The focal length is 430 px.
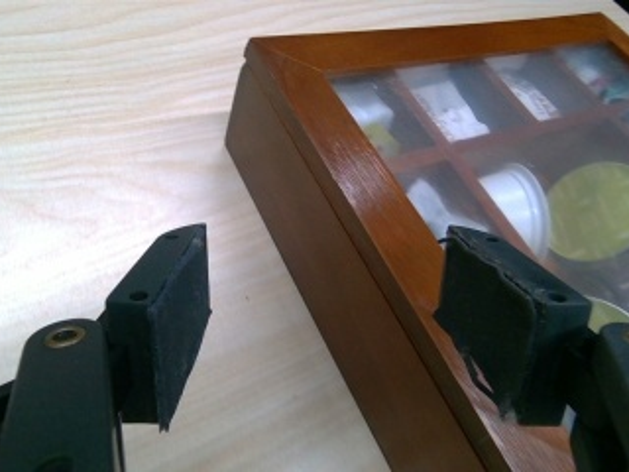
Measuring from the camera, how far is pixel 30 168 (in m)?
0.171

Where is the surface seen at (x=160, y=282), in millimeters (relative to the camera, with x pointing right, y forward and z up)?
(-28, 76, -8)

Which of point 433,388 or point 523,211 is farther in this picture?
point 523,211

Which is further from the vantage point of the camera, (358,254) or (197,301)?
(358,254)

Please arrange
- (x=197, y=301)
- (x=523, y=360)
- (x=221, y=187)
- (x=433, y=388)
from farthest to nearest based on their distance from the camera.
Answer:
(x=221, y=187)
(x=433, y=388)
(x=197, y=301)
(x=523, y=360)

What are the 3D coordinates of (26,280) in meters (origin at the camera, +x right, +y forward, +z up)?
(-0.105, 0.149, -0.016)

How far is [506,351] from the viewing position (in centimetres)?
7.2

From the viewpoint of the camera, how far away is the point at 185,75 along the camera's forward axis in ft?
0.744

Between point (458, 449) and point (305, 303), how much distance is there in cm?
8.0

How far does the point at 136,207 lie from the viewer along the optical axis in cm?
17.8

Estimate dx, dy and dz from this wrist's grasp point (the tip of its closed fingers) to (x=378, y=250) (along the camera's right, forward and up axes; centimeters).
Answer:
(1.6, 2.0, 0.3)

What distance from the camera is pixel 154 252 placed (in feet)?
0.285

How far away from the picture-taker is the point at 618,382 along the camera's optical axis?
54 millimetres

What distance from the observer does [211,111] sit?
0.219 metres

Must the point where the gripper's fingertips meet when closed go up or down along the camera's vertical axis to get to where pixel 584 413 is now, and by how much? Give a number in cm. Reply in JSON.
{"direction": "down", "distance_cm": 1.8}

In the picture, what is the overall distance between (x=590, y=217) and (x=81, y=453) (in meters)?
0.214

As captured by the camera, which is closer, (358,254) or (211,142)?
(358,254)

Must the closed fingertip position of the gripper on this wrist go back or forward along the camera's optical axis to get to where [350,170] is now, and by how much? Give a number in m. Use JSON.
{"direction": "forward", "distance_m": 0.034}

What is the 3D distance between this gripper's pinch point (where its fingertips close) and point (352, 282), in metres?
0.036

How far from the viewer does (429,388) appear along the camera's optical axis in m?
0.128

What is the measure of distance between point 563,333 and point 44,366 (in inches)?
3.02

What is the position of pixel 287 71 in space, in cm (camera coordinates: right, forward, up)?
(-1.0, 16.5, 6.4)

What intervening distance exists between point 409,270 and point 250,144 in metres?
0.093

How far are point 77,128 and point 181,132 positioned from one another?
1.83 inches

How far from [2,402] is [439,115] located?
0.186m

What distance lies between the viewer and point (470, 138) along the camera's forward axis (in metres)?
0.194

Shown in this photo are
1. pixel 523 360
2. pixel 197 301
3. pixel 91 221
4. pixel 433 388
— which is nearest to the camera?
pixel 523 360
